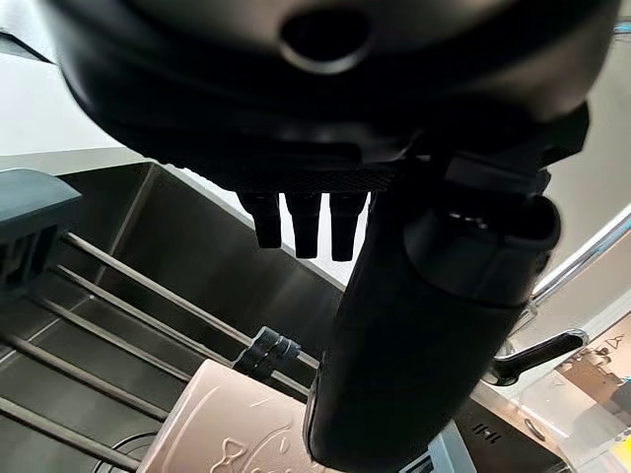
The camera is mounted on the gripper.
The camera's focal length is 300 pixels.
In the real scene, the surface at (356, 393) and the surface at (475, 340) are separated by 1.3 in, point to point.
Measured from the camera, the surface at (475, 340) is 2.5 in away.
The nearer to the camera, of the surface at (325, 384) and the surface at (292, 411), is the surface at (325, 384).
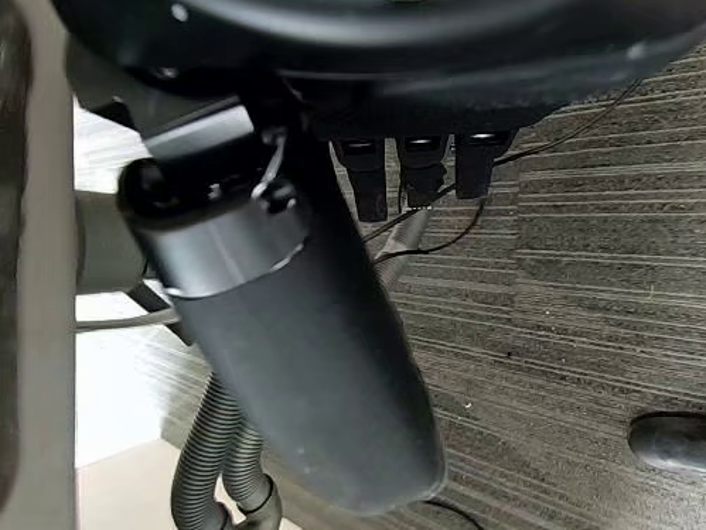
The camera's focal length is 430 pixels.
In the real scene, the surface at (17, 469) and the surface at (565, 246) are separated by 22.8 in, point to point.
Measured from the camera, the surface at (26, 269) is 7.6 in away.
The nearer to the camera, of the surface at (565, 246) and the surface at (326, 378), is the surface at (326, 378).
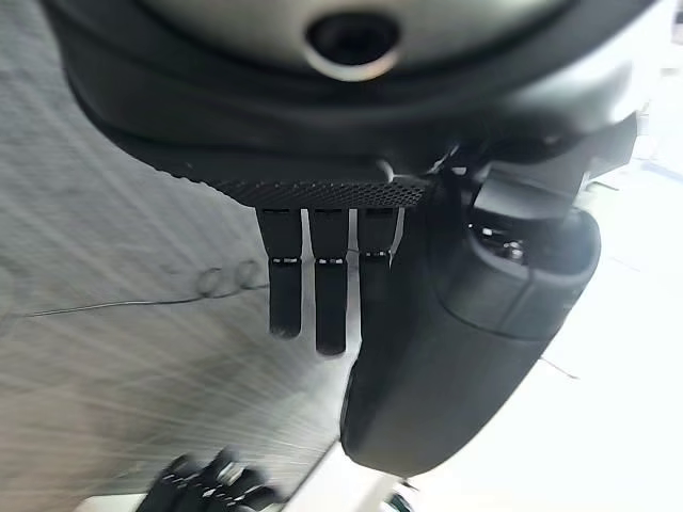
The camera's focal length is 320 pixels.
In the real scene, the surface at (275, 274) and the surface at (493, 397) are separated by 4.3 in, point to point.
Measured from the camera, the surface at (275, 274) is 5.9 in away.
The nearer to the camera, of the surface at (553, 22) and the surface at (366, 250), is the surface at (553, 22).
